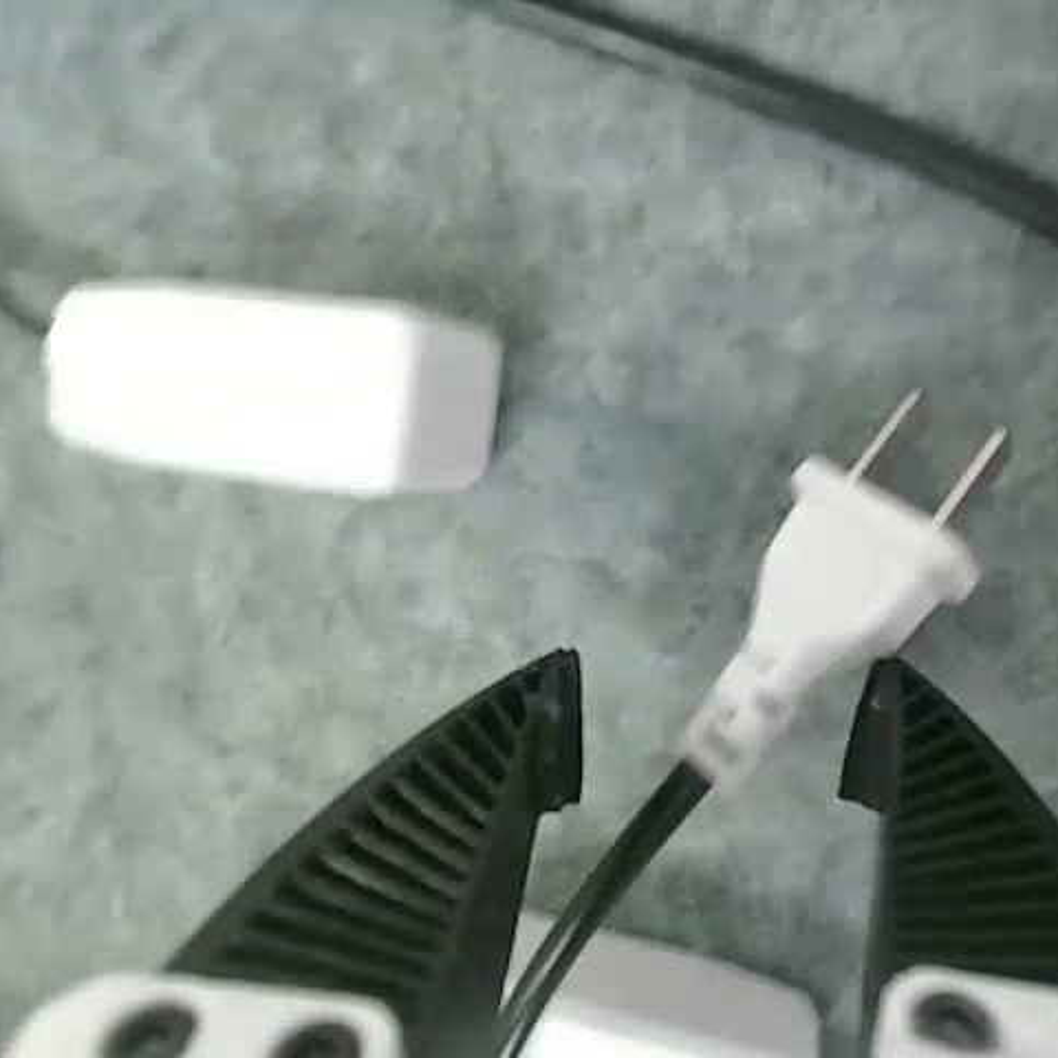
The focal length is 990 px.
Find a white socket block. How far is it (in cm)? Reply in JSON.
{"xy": [276, 393], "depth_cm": 11.5}
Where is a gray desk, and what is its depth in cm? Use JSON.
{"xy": [210, 726], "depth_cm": 15.1}
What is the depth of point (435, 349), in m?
0.117
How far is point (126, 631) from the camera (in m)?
0.153
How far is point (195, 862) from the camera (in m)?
0.154
